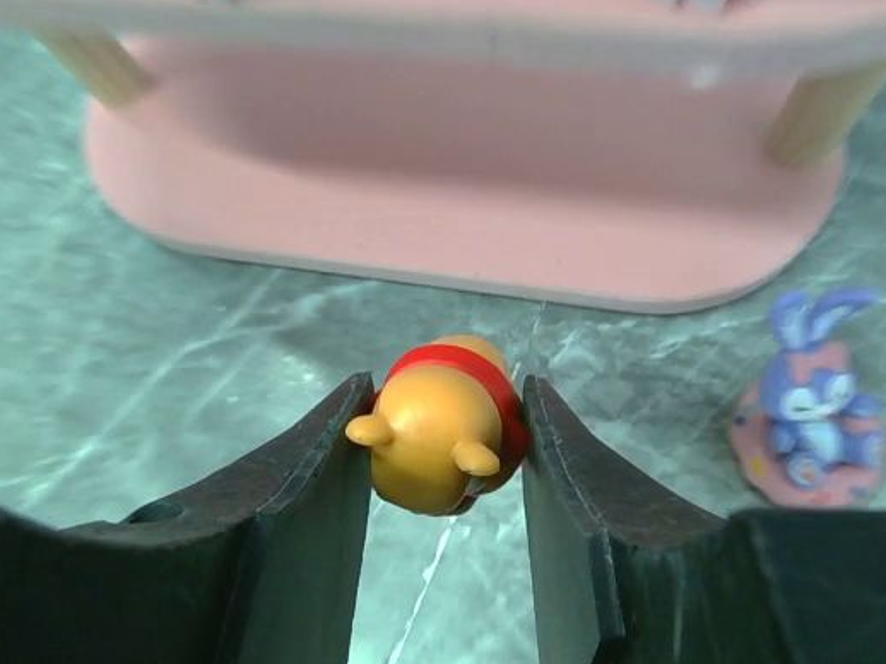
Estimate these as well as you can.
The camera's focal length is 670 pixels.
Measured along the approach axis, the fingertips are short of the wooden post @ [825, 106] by 16.5 centimeters.
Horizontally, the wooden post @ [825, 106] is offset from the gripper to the right.
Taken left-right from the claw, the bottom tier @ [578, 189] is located 5.5 centimeters right.
